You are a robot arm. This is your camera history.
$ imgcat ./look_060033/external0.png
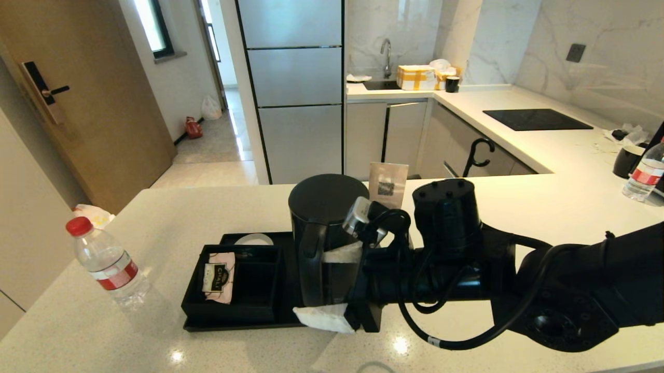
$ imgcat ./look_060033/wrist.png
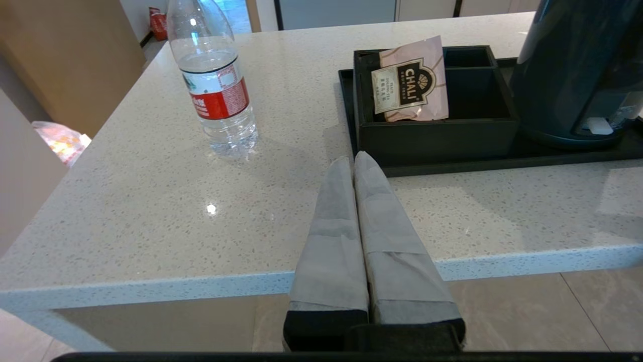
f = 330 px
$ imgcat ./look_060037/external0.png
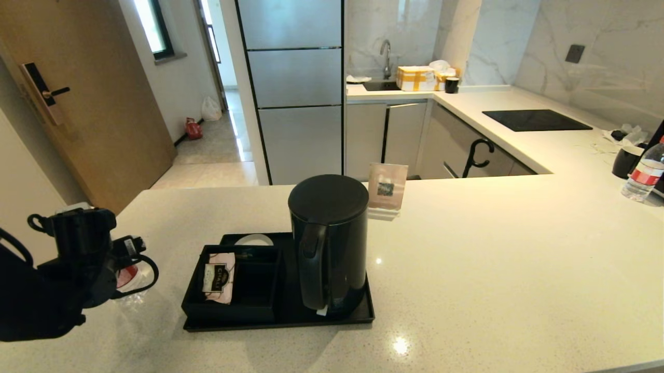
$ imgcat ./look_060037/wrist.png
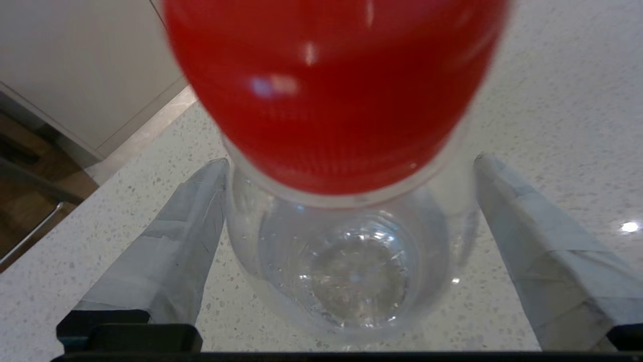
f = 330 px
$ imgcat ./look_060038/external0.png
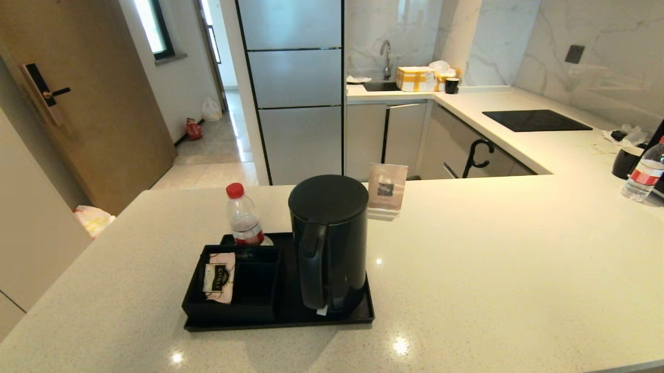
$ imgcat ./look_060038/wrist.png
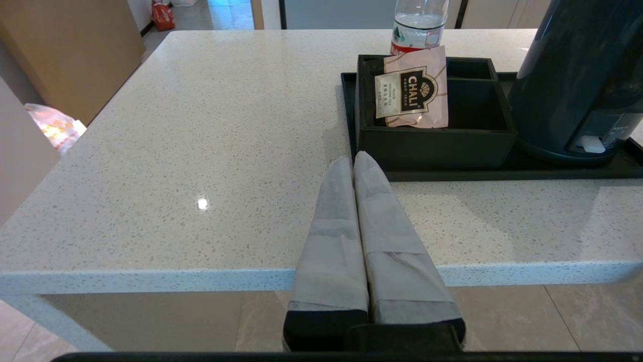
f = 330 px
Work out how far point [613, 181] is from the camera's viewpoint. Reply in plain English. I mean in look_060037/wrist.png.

Close to 9.3 in.

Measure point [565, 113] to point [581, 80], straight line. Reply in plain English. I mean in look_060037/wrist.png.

1.6 in

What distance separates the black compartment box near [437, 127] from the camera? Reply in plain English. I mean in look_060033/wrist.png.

13.1 in, roughly.

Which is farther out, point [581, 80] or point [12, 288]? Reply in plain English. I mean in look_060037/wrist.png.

That would be point [581, 80].

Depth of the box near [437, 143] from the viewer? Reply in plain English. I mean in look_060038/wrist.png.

Maybe 13.5 in.

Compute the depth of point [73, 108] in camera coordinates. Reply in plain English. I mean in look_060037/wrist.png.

Somewhere near 49.4 in.

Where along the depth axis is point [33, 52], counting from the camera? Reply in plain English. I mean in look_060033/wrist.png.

I'd estimate 58.2 in.

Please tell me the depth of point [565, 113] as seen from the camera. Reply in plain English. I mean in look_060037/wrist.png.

About 10.4 in from the camera.

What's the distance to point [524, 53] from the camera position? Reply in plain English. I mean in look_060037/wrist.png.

Its depth is about 11.7 in.

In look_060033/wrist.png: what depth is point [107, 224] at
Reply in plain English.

Estimated at 13.5 in.

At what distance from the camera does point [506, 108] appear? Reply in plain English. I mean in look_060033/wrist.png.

Roughly 13.7 in.

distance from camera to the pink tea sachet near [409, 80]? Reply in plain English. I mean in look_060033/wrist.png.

The depth is 13.9 in.

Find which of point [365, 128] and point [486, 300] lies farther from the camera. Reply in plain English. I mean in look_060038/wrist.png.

That would be point [486, 300].

